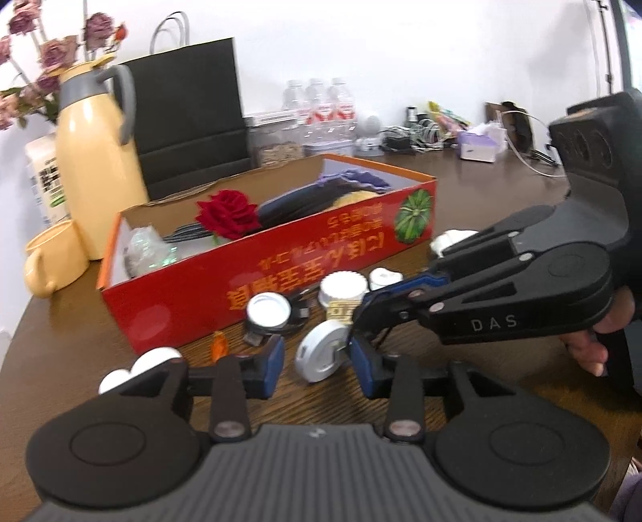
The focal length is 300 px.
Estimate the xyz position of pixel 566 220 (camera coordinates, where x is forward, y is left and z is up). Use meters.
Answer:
(0.120, -0.134, 0.026)

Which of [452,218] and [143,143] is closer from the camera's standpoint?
[452,218]

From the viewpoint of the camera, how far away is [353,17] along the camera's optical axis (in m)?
0.630

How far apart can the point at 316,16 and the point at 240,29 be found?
213 millimetres

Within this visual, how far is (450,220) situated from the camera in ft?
1.230

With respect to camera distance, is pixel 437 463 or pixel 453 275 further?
pixel 453 275

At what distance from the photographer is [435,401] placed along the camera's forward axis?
0.502 ft

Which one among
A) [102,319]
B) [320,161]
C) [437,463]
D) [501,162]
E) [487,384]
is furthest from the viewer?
[501,162]

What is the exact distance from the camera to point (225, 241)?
257 mm

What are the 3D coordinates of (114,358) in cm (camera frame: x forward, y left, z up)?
(20.7, 17.6, -7.8)

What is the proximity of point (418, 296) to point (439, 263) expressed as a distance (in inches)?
1.60

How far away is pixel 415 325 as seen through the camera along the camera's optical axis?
0.708ft

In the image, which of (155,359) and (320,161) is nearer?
(155,359)

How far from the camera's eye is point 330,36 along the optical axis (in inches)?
25.04

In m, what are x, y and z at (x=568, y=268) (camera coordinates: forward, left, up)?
(0.091, -0.103, 0.000)

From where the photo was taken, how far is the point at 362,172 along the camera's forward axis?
12.01 inches

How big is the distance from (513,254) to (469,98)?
1.174 metres

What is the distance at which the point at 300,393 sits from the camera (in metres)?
0.175

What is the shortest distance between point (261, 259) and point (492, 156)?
29.31 inches

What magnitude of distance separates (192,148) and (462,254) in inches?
20.98

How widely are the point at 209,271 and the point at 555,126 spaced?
0.818ft

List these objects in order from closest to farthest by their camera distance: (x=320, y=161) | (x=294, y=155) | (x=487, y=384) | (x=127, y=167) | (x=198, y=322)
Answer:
(x=487, y=384), (x=198, y=322), (x=127, y=167), (x=320, y=161), (x=294, y=155)

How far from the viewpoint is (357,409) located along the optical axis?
0.529ft
